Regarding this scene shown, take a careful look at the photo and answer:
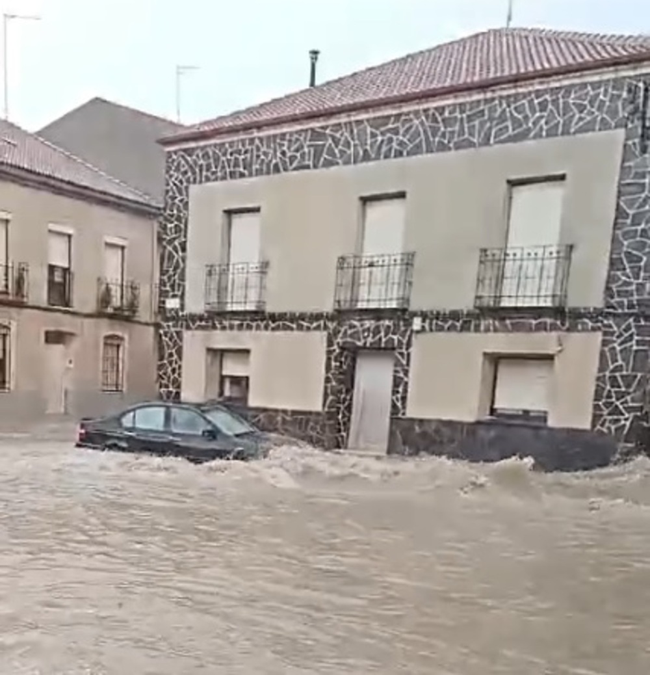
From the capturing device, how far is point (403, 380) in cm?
1477

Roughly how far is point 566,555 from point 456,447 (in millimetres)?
6638

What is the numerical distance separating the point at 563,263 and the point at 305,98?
7309mm

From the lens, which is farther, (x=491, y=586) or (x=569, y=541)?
(x=569, y=541)

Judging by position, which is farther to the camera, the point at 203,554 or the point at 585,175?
the point at 585,175

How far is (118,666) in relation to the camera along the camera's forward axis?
4.41 meters

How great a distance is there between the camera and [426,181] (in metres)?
14.5

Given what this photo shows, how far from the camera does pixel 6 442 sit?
51.5ft

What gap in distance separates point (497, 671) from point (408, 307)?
10462 mm

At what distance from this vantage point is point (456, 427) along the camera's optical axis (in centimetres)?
1410

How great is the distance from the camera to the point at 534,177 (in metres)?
13.4

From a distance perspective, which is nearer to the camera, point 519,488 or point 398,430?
point 519,488

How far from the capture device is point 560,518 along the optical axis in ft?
30.5

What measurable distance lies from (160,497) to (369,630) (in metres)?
5.09

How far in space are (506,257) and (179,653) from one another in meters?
10.4

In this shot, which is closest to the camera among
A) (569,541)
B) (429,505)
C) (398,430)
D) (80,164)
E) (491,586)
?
(491,586)

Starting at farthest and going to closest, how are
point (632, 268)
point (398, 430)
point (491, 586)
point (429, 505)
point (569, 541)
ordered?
point (398, 430) > point (632, 268) > point (429, 505) > point (569, 541) > point (491, 586)

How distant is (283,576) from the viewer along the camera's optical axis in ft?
20.8

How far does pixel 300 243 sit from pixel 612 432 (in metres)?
6.93

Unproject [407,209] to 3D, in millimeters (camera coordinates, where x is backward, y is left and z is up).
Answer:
(-14711, -1522, 2346)

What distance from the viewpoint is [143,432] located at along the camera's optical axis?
11930mm

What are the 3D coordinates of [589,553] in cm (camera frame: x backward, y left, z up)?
(-758, -250, -204)

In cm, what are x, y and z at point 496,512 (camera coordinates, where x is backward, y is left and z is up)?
(-945, -203, -207)
